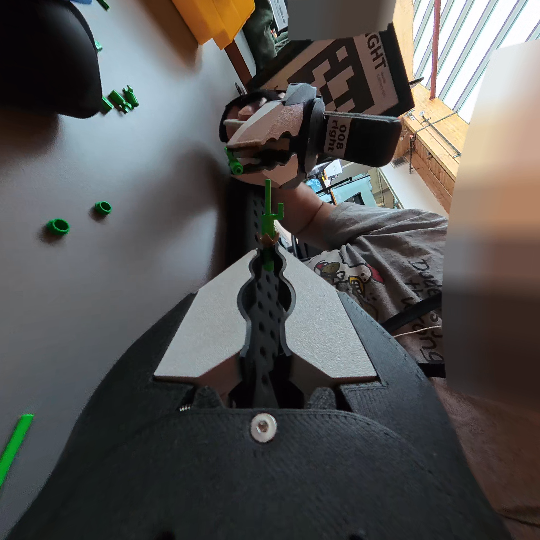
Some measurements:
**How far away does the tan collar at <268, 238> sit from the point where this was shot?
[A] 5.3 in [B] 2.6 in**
[A]

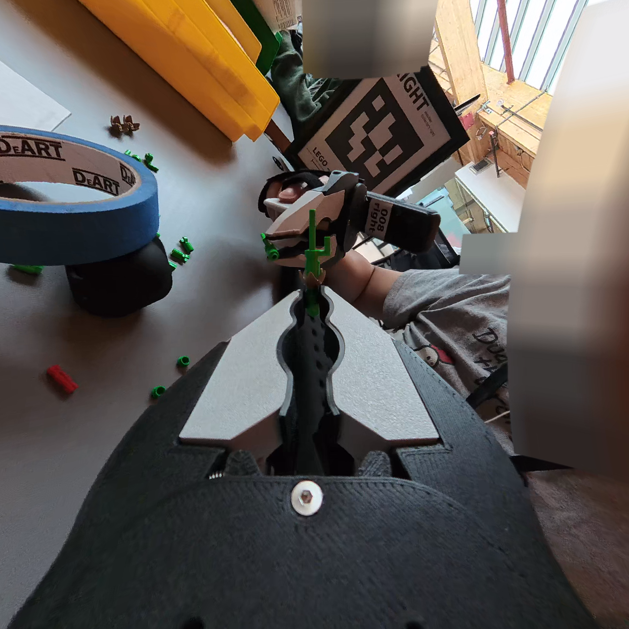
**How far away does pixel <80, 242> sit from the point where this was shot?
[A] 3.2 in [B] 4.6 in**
[B]

